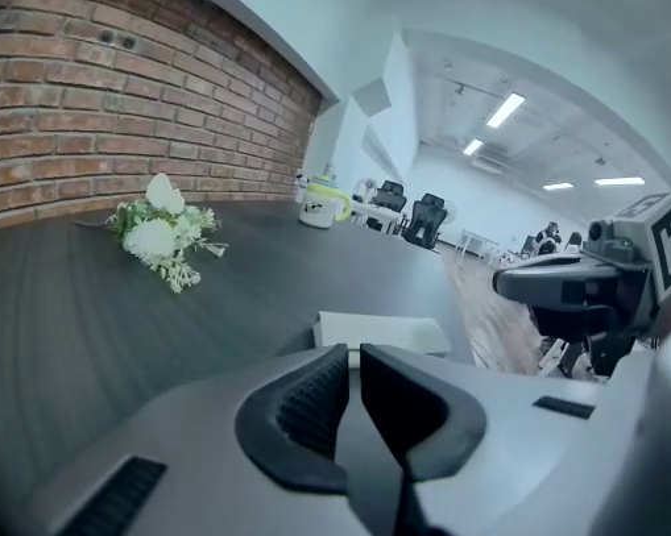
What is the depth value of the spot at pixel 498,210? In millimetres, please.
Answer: 4415 millimetres.
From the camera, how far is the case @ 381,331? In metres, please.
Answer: 0.212 metres.
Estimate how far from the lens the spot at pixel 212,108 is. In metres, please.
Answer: 0.544 metres.
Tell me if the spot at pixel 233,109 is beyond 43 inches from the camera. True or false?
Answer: False.
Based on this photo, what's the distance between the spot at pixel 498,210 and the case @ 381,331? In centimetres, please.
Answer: 639.6 centimetres.
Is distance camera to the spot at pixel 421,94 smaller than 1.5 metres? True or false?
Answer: False.
